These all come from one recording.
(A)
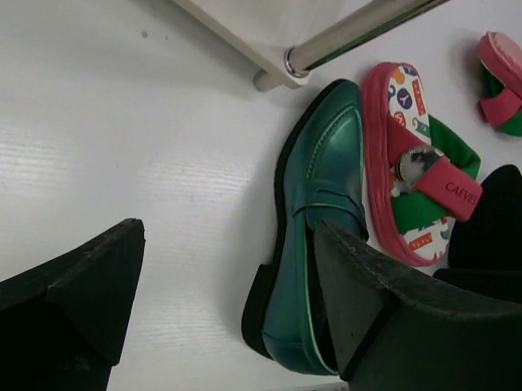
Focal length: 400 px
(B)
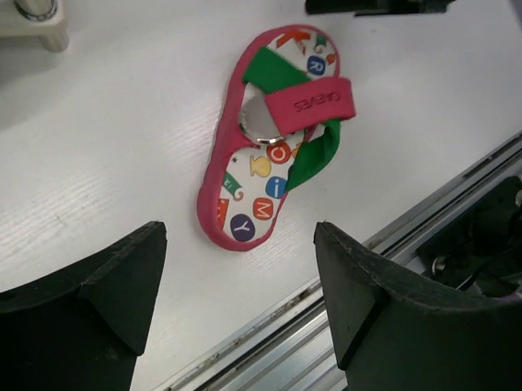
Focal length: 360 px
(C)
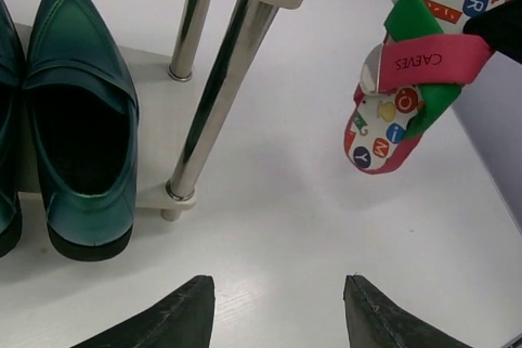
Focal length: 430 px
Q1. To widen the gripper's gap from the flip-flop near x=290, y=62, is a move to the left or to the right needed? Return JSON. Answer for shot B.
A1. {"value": "left"}

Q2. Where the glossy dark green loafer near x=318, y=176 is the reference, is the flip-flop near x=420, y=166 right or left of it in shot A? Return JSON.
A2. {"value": "right"}

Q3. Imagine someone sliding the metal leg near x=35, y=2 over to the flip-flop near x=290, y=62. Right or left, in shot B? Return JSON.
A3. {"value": "right"}

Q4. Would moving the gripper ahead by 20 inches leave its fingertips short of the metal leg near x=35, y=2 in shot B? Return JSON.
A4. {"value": false}

